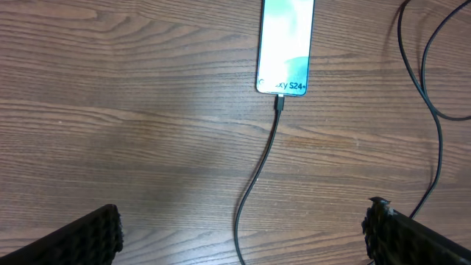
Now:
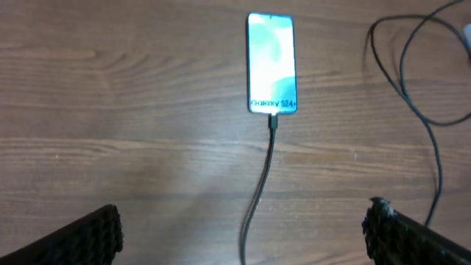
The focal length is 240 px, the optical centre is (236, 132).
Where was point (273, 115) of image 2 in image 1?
[280, 96]
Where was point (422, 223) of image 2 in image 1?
[410, 212]
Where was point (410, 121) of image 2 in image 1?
[420, 113]
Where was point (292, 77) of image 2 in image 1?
[305, 57]
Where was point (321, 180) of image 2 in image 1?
[320, 165]
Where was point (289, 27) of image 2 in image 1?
[310, 0]
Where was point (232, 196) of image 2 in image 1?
[230, 174]
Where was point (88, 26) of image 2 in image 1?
out of view
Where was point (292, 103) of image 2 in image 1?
[301, 86]
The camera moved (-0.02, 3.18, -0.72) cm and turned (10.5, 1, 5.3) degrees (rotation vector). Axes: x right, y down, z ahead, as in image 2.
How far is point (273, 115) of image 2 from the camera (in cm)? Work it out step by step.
In image 1: (280, 96)
Lens distortion: small
With the camera's turn undone = (280, 96) rotated by (-10.5, -1, -5.3) degrees = (274, 137)
Disparity in y = 137 - 115 = 22 px
Pixels from centre = 137 - 132 = 5 px
Depth = (focal length × move down - pixels from centre × move ahead) / disparity = (240 × 3.18 - 5 × (-0.72)) / 22 = (763.2 - (-3.6)) / 22 = 766.8 / 22 = 34.9 cm
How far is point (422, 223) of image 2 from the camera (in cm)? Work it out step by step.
In image 1: (410, 212)
Lens distortion: small
With the camera's turn undone = (410, 212) rotated by (-10.5, -1, -5.3) degrees = (426, 245)
Disparity in y = 245 - 223 = 22 px
Pixels from centre = 245 - 132 = 113 px
Depth = (focal length × move down - pixels from centre × move ahead) / disparity = (240 × 3.18 - 113 × (-0.72)) / 22 = (763.2 - (-81.36)) / 22 = 844.56 / 22 = 38.4 cm
